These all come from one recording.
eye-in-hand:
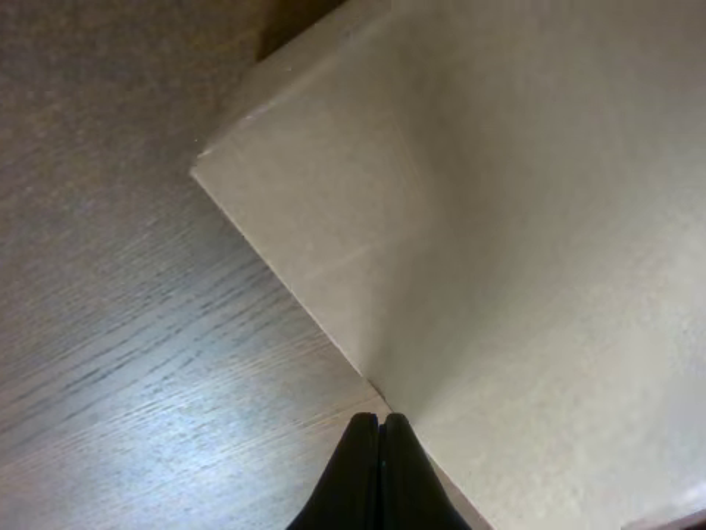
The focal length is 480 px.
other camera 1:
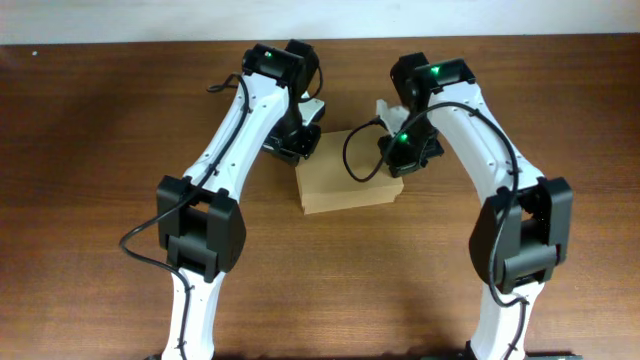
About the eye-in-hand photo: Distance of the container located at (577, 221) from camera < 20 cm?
Yes.

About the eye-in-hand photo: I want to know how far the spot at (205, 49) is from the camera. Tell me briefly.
Roughly 16.1 cm from the viewpoint.

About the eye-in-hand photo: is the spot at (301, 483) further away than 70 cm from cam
No.

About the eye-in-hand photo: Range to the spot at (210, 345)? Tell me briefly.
Looks like 22.0 cm.

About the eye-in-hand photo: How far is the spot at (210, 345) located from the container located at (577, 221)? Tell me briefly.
About 17.5 cm apart.

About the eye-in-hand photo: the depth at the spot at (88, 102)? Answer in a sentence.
The spot at (88, 102) sits about 16.7 cm away.

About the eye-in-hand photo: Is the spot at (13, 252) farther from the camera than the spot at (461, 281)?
Yes.

